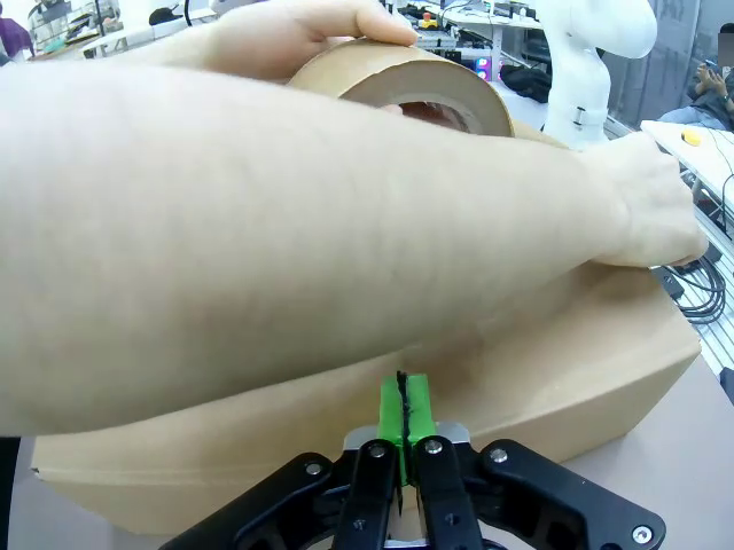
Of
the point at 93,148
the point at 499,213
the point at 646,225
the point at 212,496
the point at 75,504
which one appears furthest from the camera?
the point at 75,504

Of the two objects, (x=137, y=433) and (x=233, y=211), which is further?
(x=137, y=433)

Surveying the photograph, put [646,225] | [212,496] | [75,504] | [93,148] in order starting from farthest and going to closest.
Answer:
[75,504] → [646,225] → [212,496] → [93,148]

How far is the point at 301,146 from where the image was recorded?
0.09 meters

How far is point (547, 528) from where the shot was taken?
0.08 meters

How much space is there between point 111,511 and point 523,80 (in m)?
2.21

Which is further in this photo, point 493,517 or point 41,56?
point 41,56

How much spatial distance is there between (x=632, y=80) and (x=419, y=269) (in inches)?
153.00

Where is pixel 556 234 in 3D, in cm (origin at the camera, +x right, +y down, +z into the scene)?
(6.7, -1.6, 13.3)

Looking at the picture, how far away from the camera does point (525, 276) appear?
0.13 metres

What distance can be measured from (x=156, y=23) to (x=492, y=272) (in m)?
3.46

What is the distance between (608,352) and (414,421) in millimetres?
126

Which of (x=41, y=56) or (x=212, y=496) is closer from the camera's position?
(x=212, y=496)

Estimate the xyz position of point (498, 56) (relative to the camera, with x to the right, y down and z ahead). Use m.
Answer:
(0.766, -1.275, 2.057)

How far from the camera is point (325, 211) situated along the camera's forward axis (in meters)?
0.09

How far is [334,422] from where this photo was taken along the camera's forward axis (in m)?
0.16

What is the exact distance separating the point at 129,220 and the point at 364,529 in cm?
7.3

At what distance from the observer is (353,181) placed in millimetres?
91

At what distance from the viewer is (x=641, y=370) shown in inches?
6.75

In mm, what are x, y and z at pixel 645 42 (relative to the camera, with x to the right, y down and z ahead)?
(420, -353, 444)

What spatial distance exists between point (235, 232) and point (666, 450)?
325 millimetres

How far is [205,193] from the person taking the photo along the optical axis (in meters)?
0.07

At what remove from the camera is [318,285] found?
0.290ft
